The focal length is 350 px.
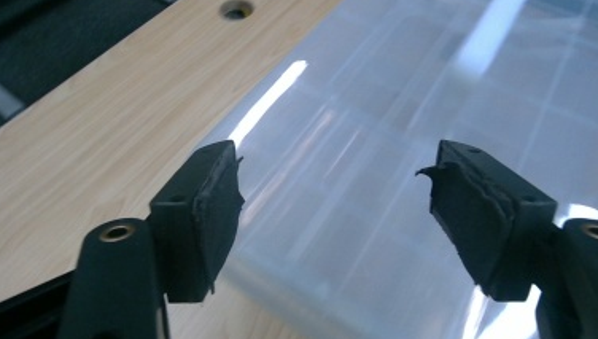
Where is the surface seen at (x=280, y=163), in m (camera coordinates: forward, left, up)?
(0.367, 0.019, 0.007)

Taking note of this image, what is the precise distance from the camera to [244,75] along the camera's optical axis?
43.2 cm

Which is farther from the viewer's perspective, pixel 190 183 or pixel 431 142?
pixel 431 142

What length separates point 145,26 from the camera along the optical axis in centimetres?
48.2

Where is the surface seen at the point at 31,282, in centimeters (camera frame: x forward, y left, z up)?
(31.2, 23.7, -10.0)

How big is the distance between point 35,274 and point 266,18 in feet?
1.311

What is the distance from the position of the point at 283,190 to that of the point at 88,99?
26.5cm

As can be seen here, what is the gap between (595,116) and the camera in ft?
1.284

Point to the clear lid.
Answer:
(420, 83)

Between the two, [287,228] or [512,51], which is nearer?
[287,228]

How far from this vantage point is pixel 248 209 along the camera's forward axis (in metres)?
0.341

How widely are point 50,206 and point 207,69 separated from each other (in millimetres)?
227

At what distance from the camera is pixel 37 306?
65 millimetres

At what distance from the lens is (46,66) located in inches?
53.26

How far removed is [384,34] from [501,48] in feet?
0.518

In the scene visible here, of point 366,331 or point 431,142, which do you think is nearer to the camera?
point 366,331

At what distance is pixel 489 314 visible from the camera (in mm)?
288

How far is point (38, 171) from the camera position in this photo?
36.8cm
